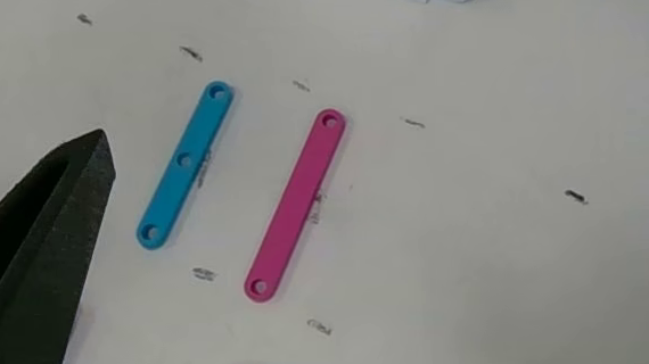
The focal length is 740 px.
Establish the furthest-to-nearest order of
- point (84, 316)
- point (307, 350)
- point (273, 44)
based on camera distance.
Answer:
point (273, 44) → point (84, 316) → point (307, 350)

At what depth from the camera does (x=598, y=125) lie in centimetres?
44.6

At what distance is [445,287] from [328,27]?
0.642ft

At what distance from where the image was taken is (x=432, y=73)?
47.6cm

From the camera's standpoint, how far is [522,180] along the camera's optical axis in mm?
438

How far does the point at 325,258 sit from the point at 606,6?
0.811 ft

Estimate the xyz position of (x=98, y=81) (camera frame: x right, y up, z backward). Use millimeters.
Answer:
(-155, 69, -511)

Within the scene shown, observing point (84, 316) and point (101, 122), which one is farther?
point (101, 122)

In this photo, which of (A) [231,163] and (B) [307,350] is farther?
(A) [231,163]

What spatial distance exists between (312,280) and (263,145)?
9.6 centimetres

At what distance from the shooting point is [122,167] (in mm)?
480

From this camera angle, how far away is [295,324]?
0.42 metres

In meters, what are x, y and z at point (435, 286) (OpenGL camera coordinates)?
(0.063, -0.059, -0.420)

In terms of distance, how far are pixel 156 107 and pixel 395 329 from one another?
217 mm

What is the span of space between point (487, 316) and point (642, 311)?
0.08 meters

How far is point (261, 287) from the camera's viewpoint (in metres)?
0.43

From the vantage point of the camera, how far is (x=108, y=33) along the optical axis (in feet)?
1.73

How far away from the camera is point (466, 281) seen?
41.9 cm

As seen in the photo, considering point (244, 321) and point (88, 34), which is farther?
point (88, 34)

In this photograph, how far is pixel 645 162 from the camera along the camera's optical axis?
1.419ft

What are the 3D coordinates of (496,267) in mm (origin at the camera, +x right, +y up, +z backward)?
(98, -49, -419)

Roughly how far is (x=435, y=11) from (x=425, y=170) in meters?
0.12

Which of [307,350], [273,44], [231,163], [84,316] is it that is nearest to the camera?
[307,350]
